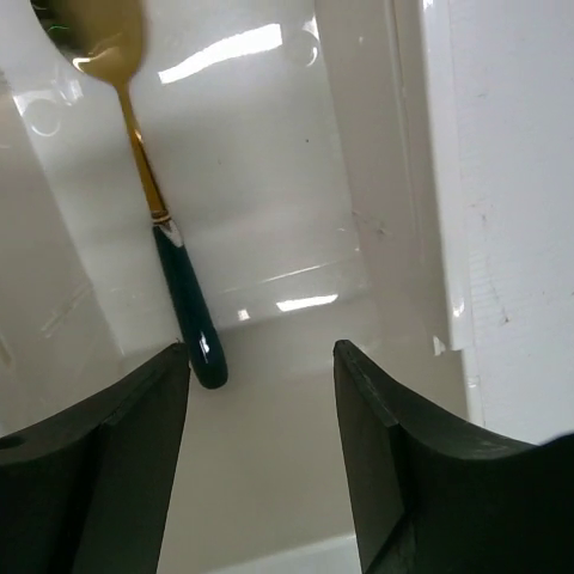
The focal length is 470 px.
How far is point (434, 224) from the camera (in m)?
0.124
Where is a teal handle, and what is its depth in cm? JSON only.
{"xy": [199, 334], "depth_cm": 20.9}
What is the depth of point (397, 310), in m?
0.185
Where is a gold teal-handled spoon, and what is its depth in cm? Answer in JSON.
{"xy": [98, 35], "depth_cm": 16.1}
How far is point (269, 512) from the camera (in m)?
0.178
